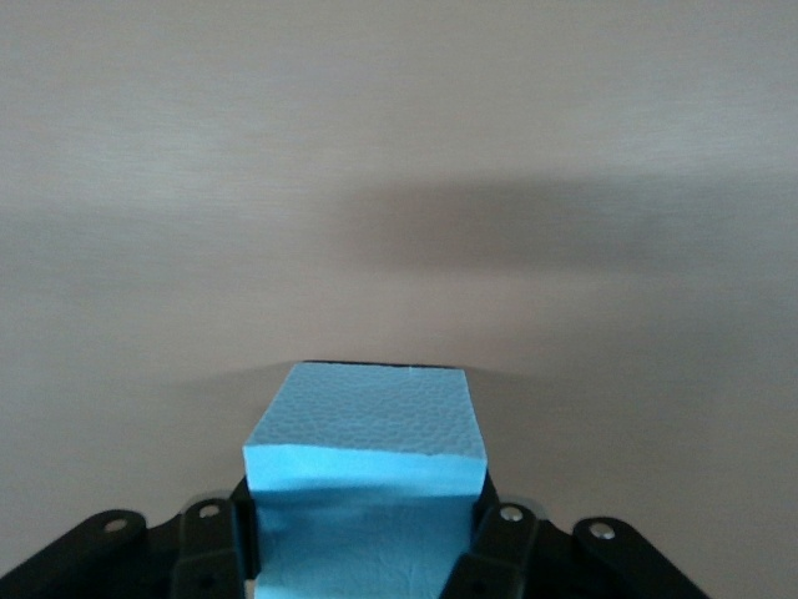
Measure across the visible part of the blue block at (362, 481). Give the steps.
Physical span ≈ 5.8 cm
Edge pixels: (248, 481), (483, 481)
Apparent span = 483 − 248 = 235 px
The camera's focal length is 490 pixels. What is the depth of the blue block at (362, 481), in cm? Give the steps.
Distance from the camera = focal length × physical span ÷ apparent span = 490 × 5.8 ÷ 235 = 12.1 cm
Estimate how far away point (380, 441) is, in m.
0.122
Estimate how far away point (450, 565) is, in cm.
12.6
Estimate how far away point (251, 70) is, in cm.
14.7
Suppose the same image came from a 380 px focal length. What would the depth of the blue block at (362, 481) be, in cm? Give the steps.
Distance from the camera = focal length × physical span ÷ apparent span = 380 × 5.8 ÷ 235 = 9.4 cm
